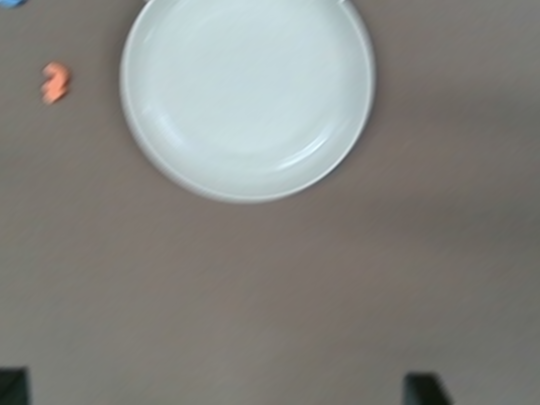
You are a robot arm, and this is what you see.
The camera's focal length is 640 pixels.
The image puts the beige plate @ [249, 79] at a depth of 51.9 cm.
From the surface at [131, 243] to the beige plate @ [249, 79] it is 18.7 cm.
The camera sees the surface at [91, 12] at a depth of 50.0 cm.
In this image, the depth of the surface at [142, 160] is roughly 55.1 cm.
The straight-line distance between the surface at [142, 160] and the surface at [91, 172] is 4.7 cm.
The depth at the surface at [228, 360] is 63.4 cm.
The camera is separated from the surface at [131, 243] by 58.3 cm.
